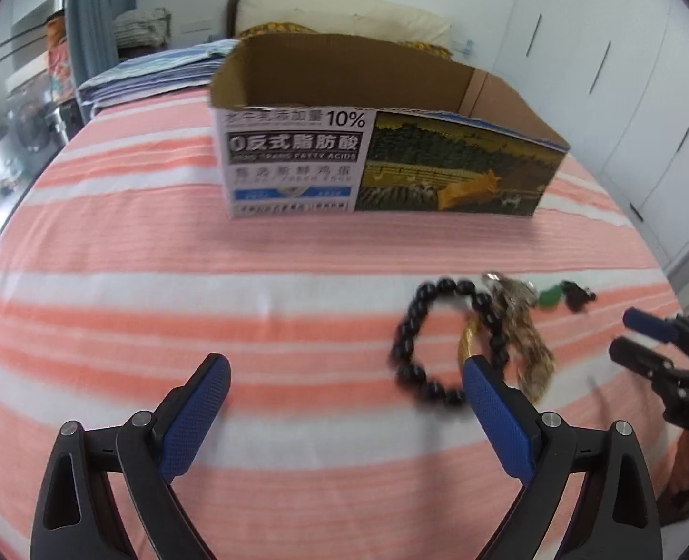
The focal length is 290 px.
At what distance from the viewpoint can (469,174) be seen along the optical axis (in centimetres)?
19.0

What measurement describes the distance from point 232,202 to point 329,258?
7.3 cm

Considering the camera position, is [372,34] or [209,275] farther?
[372,34]

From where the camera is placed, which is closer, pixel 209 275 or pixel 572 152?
pixel 209 275

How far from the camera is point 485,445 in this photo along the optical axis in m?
0.12

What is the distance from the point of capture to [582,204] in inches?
11.73

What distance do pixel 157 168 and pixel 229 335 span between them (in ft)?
0.60

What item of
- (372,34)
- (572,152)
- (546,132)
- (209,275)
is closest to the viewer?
(209,275)

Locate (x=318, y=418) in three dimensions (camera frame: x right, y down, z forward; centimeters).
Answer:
(-1.2, 6.3, 12.2)

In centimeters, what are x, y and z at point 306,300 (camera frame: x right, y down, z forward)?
(-2.1, 1.1, 15.8)

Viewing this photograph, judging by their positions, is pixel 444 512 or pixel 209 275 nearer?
pixel 444 512

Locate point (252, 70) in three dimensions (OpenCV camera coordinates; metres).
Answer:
(-0.100, -0.225, 0.246)

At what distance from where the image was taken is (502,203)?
8.76 inches

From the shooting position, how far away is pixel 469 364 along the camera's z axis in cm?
10.6

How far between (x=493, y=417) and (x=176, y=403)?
10.2cm

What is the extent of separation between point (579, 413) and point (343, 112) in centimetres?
23.6

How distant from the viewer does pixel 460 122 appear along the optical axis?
0.495ft

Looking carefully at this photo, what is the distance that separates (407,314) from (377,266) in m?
0.04

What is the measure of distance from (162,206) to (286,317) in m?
0.14

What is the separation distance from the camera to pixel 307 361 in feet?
0.45

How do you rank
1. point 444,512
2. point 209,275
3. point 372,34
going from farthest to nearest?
point 372,34
point 209,275
point 444,512

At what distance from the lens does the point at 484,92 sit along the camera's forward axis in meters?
0.28

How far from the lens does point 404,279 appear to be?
0.18 meters
